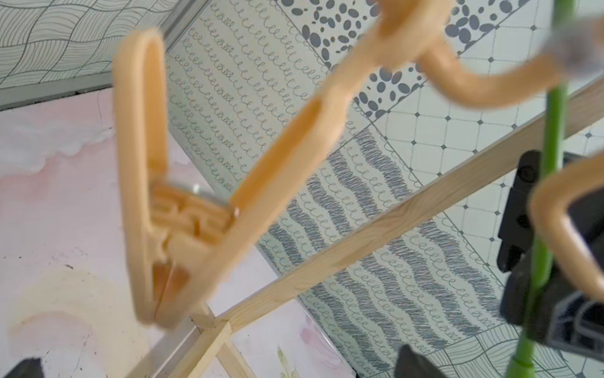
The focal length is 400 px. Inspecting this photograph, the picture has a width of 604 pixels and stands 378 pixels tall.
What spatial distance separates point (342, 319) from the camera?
795 mm

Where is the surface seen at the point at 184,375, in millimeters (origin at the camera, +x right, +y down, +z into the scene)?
(-120, 174, 400)

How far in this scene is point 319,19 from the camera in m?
0.628

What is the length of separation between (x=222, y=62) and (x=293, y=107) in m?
0.148

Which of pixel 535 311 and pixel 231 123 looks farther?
pixel 231 123

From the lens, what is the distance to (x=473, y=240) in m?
0.688

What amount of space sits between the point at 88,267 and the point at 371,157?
454 millimetres

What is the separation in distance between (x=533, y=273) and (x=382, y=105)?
528 millimetres

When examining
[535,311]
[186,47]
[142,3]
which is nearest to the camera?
[535,311]

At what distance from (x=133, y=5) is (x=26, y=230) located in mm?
331

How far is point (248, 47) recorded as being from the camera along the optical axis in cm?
66.6

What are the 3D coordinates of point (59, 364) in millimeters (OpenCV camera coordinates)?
(-219, 148, 337)

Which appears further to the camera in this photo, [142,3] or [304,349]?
[304,349]

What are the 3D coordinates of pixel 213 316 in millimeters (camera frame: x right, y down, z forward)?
(-111, 144, 490)

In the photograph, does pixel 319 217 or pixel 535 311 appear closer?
pixel 535 311

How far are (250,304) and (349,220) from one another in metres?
0.304

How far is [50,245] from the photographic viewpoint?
1.252 feet

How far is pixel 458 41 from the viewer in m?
0.598

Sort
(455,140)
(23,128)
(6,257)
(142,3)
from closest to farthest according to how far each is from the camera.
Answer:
(6,257) → (23,128) → (142,3) → (455,140)

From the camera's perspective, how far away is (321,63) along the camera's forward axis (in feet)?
2.130

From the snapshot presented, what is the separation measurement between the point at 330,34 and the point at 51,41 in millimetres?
405

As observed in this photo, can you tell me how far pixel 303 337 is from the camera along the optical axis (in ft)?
2.186

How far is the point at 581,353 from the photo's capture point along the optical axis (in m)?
0.155
